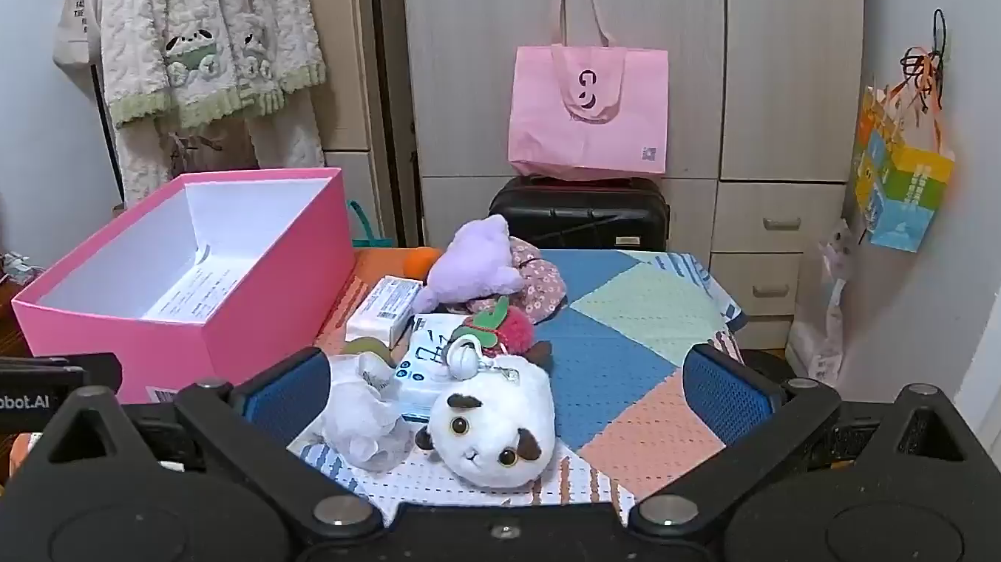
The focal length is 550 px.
0.14 meters wide hole, the white plush near column 490, row 427 pass or not
(Y/N) Y
